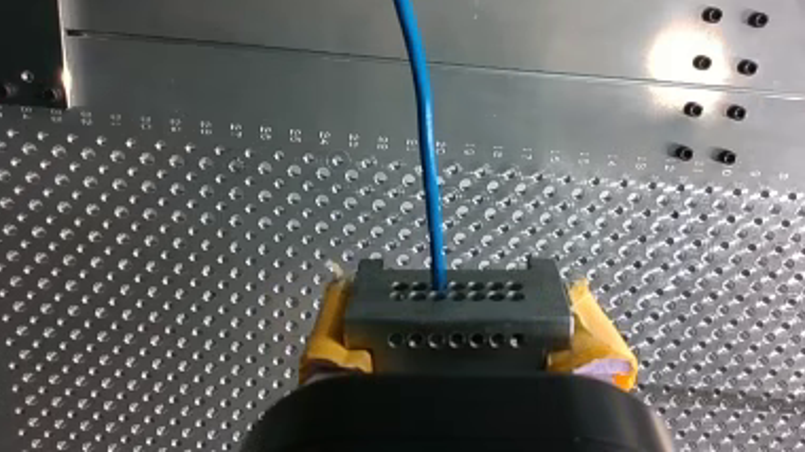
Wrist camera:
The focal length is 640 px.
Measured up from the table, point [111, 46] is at 0.0 centimeters.
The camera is 43.2 centimeters above the table.
